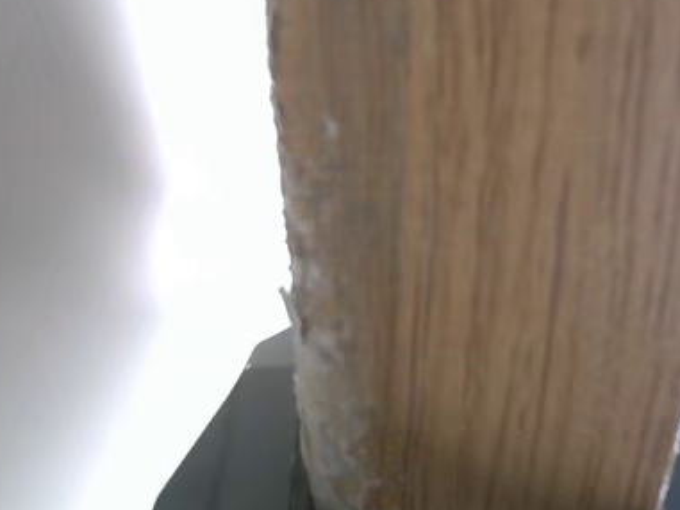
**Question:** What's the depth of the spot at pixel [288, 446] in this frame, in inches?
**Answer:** 2.7 in

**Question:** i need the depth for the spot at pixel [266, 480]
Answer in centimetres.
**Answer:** 6.4 cm

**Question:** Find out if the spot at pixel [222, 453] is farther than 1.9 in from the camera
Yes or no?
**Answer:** Yes

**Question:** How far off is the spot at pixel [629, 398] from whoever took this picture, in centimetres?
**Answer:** 5.5 cm

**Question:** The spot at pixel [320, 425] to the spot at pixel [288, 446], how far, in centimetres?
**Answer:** 1.0 cm

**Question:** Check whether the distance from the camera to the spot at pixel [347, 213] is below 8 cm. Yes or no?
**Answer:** Yes

